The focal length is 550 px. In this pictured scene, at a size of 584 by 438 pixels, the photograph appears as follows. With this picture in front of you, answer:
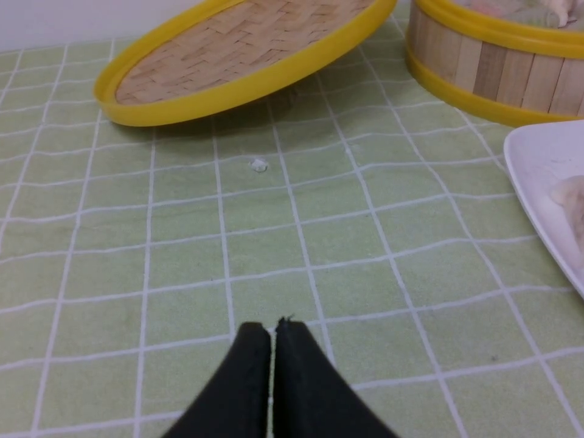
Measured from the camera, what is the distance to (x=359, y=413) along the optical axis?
8.0 centimetres

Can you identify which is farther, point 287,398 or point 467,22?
point 467,22

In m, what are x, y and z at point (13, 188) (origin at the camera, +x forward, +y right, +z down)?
(0.389, -0.201, -0.022)

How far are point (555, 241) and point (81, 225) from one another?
0.943ft

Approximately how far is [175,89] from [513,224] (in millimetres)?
281

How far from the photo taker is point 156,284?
31.4 centimetres

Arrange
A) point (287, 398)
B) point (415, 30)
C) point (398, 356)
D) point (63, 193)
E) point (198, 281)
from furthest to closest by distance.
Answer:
point (415, 30) → point (63, 193) → point (198, 281) → point (398, 356) → point (287, 398)

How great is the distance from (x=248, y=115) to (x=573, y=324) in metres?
0.28

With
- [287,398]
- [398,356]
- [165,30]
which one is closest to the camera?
[287,398]

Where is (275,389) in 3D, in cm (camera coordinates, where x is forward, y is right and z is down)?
(10.4, -0.3, 3.2)

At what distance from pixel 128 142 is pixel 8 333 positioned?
183 mm

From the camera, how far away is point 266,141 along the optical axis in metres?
0.42

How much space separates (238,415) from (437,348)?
0.21 m

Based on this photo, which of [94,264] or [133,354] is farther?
[94,264]

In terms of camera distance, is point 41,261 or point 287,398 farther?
point 41,261

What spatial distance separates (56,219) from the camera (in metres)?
0.36

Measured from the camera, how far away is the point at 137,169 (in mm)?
399

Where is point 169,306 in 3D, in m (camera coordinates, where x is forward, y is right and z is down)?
(0.301, -0.068, 0.049)

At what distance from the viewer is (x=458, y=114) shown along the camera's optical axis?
430 mm

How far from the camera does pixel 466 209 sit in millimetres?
347

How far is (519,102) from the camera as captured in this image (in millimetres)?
401

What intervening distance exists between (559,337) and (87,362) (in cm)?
23.5

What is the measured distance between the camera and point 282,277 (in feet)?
1.03
